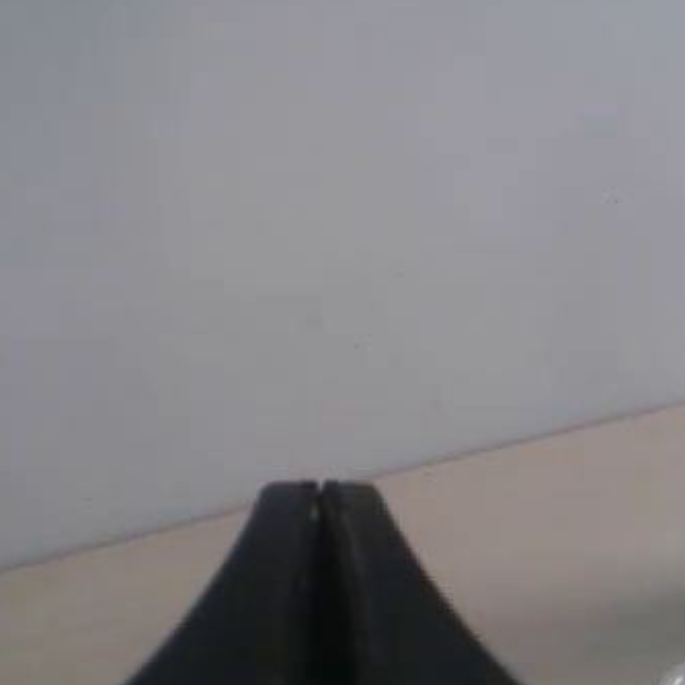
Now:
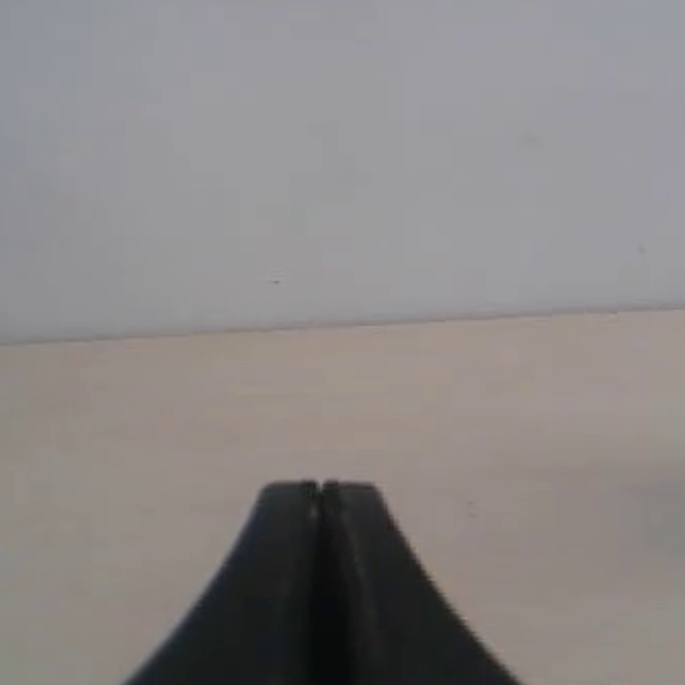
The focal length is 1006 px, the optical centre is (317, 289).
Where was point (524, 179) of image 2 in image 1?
[316, 357]
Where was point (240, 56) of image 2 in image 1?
[23, 283]
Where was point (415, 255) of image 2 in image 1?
[226, 446]
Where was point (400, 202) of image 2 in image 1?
[203, 397]
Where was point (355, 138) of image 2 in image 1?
[149, 343]
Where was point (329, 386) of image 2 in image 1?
[156, 596]
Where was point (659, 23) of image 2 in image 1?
[408, 202]
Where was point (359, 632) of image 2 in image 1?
on the gripper
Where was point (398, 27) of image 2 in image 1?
[173, 236]
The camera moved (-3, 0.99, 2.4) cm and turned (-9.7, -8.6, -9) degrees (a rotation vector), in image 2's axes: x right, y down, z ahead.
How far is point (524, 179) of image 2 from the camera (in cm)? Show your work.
Match in image 1: (316, 357)
Lens distortion: small
Without the rotation = (316, 357) rotated by (9.7, 8.6, 9) degrees = (471, 197)
Shift in x = 471 − 524 = -53 px
Pixels from centre = 471 − 317 = 154 px
Depth = (focal length × move right − pixels from centre × move ahead) ÷ shift = (1006 × (-3) − 154 × 2.4) ÷ (-53) = (-3018 − 369.6) ÷ (-53) = -3387.6 ÷ (-53) = 63.9 cm
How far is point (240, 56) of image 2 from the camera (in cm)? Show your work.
Match in image 1: (23, 283)
Lens distortion: small
Without the rotation = (23, 283) rotated by (9.7, 8.6, 9) degrees = (195, 80)
Shift in x = 195 − 240 = -45 px
Pixels from centre = 195 − 317 = -122 px
Depth = (focal length × move right − pixels from centre × move ahead) ÷ shift = (1006 × (-3) − (-122) × 2.4) ÷ (-45) = (-3018 − (-292.8)) ÷ (-45) = -2725.2 ÷ (-45) = 60.6 cm
